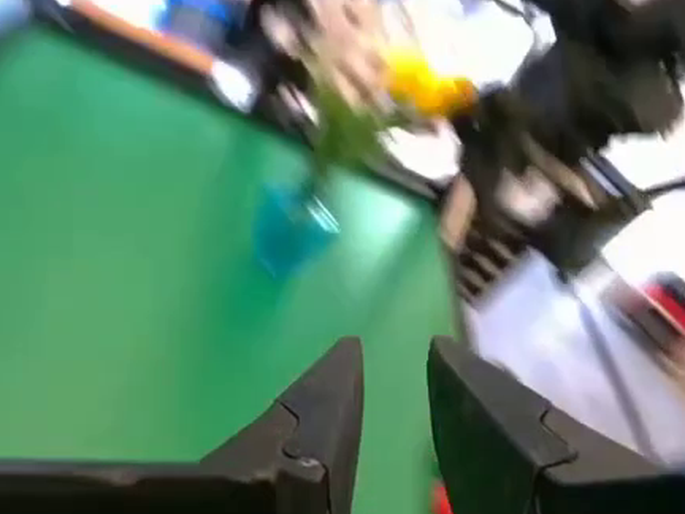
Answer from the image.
**Question:** When you look at this photo, can you tell me which of the two, point x=541, y=149 or point x=133, y=276, is positioned farther away from the camera that took it?
**Answer:** The farther one is point x=133, y=276.

**Question:** Judging by depth only, is point x=192, y=224 nearer to the viewer than point x=596, y=40? Write 1 for yes and 0 for no.
**Answer:** 0

**Question:** How much farther away does point x=617, y=427 sit than point x=375, y=141?
**Answer:** 1781 millimeters.

**Question:** Say the depth of point x=405, y=508.
**Answer:** About 501 millimeters from the camera.

